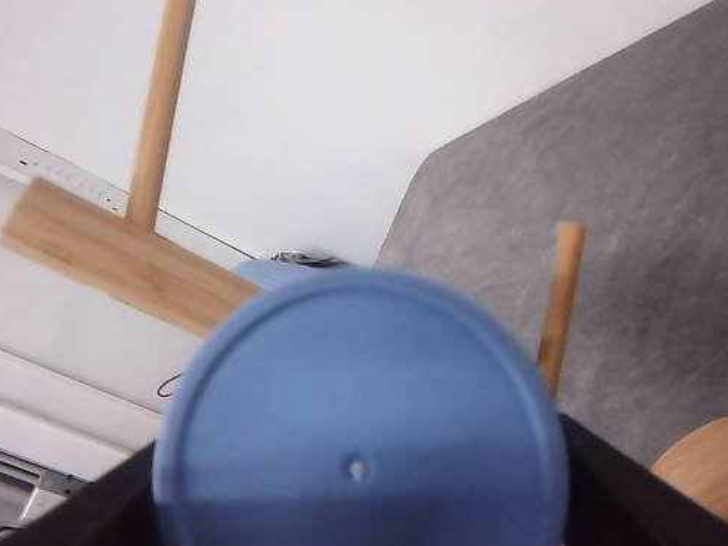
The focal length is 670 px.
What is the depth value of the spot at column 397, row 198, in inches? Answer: Its depth is about 42.1 inches.
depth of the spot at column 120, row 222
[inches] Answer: It's 8.5 inches away.
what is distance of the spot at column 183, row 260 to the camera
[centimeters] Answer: It's about 22.1 centimeters away.
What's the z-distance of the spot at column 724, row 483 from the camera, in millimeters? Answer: Looks like 323 millimeters.
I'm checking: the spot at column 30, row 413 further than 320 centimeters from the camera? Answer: Nope
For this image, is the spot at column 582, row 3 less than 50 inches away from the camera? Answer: Yep
